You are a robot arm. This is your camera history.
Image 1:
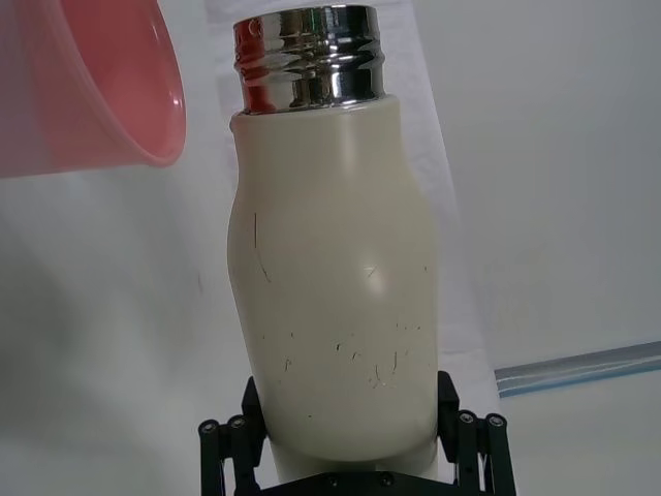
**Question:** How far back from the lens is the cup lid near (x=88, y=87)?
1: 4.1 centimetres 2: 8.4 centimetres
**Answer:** 2

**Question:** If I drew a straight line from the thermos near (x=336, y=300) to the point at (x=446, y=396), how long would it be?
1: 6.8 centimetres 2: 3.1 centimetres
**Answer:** 1

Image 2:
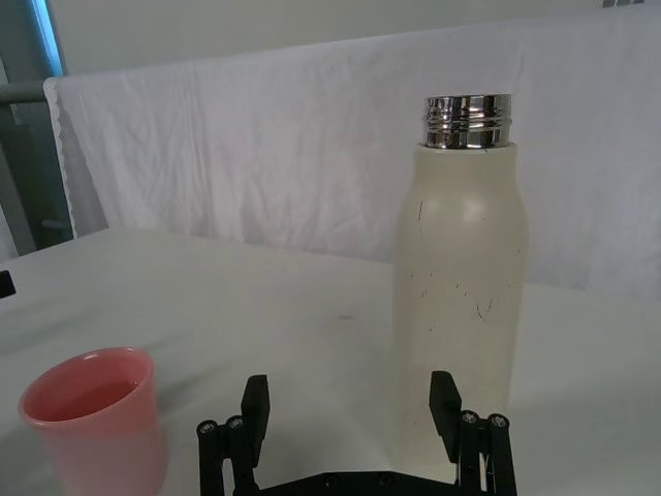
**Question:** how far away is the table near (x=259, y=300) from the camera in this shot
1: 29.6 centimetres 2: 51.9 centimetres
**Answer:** 2

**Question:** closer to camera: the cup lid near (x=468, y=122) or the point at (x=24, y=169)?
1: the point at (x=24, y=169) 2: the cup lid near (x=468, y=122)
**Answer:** 2

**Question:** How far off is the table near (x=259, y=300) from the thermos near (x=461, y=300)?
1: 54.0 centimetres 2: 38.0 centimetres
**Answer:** 2

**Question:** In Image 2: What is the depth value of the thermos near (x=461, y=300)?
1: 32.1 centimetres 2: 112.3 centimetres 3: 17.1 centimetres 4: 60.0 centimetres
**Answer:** 3

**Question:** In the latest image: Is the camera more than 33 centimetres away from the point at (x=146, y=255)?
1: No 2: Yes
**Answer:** 2

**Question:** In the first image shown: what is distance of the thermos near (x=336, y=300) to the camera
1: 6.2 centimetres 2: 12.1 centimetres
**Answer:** 2

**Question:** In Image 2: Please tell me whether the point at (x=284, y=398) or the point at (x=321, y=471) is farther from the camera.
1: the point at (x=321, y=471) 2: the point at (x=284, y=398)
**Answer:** 2

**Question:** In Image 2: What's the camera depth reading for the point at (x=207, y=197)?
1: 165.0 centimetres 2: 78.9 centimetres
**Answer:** 2

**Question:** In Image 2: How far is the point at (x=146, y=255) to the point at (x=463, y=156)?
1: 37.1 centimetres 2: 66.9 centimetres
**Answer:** 2

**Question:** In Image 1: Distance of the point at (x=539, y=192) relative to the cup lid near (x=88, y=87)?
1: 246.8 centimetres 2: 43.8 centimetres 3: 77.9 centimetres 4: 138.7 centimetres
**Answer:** 3

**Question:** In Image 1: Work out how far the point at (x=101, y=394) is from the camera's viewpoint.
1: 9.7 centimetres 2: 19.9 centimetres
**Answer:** 2

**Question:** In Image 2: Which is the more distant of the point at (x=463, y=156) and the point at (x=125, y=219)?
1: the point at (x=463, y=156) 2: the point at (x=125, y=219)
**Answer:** 2

